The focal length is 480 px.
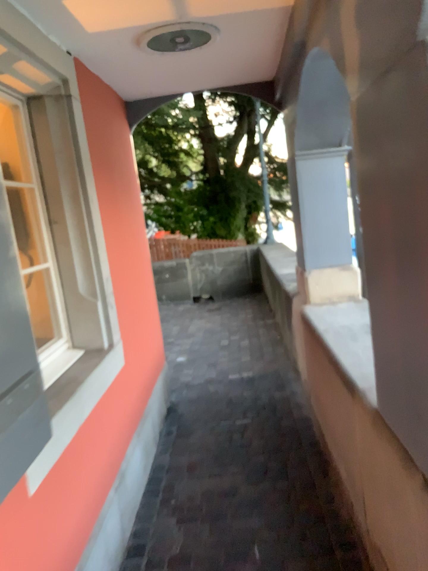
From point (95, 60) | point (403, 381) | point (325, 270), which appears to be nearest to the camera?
point (403, 381)

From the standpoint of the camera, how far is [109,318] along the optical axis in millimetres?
2424

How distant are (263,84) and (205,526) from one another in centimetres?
264

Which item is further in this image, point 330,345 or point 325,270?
point 325,270

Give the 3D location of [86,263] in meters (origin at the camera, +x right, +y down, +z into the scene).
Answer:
(-0.60, -0.08, 2.28)

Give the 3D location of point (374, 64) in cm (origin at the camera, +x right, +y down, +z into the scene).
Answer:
(38, -50, 112)

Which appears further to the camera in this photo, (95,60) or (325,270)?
(325,270)

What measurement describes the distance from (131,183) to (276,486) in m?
1.88

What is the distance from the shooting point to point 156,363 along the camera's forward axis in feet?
11.3

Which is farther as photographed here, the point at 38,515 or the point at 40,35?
the point at 40,35

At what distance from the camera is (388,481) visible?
4.47 ft

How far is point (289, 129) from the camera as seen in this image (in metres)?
2.84

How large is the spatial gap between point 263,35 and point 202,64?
0.44 m

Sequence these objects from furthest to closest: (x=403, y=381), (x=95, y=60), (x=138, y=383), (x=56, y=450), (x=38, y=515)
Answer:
(x=138, y=383) > (x=95, y=60) > (x=56, y=450) > (x=38, y=515) > (x=403, y=381)

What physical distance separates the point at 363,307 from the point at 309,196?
76 cm

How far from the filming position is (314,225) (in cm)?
302

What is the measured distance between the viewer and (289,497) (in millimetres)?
2291

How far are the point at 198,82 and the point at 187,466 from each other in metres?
2.27

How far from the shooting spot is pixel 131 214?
2811 mm

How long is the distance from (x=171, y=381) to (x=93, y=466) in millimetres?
2158

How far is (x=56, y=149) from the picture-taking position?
86.2 inches

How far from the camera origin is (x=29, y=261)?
2.30m

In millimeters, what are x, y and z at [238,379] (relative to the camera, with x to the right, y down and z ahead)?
(208, 815, 3920)
